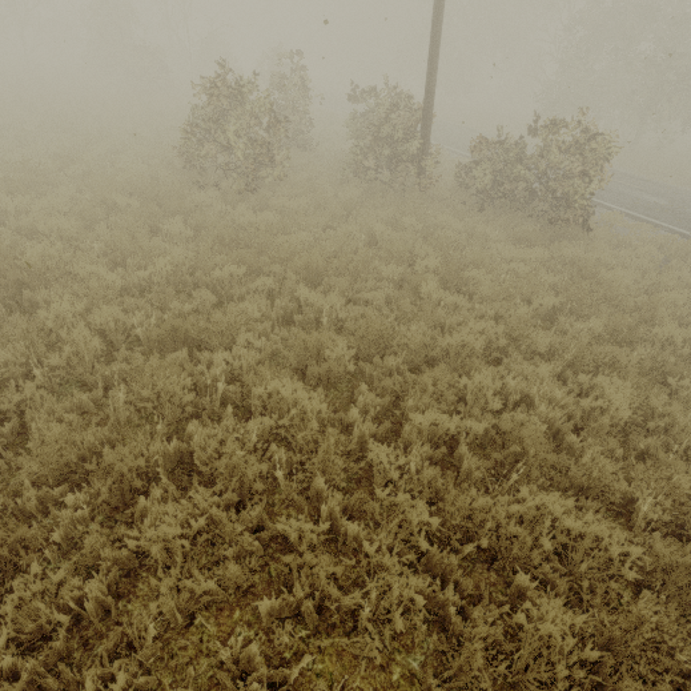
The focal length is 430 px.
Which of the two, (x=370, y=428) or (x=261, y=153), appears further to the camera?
(x=261, y=153)

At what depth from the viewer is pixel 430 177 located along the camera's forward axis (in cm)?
1241

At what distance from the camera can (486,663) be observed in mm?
3187

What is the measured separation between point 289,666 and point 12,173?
12.4m

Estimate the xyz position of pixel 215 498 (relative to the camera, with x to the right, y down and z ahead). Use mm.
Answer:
(-1164, 1362, 3668)

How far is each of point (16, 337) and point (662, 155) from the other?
110 ft

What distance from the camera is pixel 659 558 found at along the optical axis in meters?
3.69

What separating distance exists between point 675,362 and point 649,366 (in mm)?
810

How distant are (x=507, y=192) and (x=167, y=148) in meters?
10.1

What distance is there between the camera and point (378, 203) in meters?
11.5

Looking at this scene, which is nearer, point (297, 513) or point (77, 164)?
point (297, 513)

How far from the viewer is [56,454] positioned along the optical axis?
12.1 feet

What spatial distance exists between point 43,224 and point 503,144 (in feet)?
35.8

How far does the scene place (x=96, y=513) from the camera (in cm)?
370

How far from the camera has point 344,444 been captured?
4144 mm

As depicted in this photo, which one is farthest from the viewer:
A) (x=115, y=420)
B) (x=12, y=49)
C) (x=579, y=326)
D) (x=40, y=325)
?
(x=12, y=49)

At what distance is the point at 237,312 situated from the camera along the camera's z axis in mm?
6249

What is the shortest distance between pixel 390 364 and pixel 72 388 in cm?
397

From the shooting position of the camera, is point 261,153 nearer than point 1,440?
No

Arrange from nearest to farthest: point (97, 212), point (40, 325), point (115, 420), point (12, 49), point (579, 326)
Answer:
point (115, 420), point (40, 325), point (579, 326), point (97, 212), point (12, 49)

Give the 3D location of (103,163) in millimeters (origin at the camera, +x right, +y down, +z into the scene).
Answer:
(-7004, -5234, 12089)

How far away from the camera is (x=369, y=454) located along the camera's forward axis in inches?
165

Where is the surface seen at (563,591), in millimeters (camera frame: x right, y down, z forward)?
(1854, 2110, 3674)
